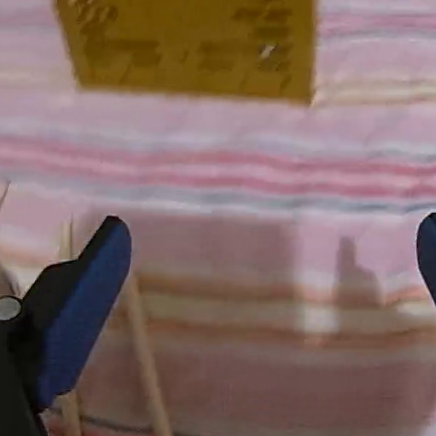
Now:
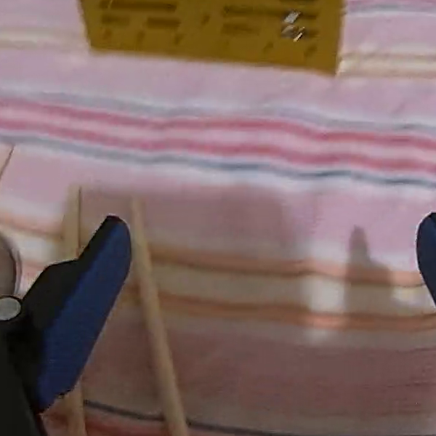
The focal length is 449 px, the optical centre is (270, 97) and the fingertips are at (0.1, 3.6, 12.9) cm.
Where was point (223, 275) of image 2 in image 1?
[205, 300]
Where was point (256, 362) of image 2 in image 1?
[239, 377]
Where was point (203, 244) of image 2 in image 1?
[187, 270]
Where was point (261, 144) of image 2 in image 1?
[239, 175]
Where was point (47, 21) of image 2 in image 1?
[36, 59]
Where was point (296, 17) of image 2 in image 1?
[271, 51]
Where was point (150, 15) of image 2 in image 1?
[131, 54]
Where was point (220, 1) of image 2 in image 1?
[197, 39]
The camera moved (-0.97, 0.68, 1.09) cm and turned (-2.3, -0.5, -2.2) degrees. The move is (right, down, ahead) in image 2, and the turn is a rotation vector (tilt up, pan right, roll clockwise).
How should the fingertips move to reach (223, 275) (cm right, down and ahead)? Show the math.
Same point in image 1: (205, 300)
Lens distortion: too large to triangulate
Estimated depth ≈ 15.0 cm
Right of the camera ≈ -1.7 cm
Down from the camera ≈ 6.3 cm
Offset = (right, down, depth) - fingertips = (-1.7, 6.3, 15.0) - (0.1, 3.6, 12.9) = (-1.8, 2.7, 2.1) cm
Between the fingers? no
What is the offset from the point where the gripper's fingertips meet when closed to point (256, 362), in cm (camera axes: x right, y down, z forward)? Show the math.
Same point in image 1: (239, 377)
Lens distortion: too large to triangulate
Estimated depth ≈ 12.6 cm
Right of the camera ≈ -0.4 cm
Down from the camera ≈ 8.5 cm
Offset = (right, down, depth) - fingertips = (-0.4, 8.5, 12.6) - (0.1, 3.6, 12.9) = (-0.5, 4.9, -0.3) cm
Between the fingers? no
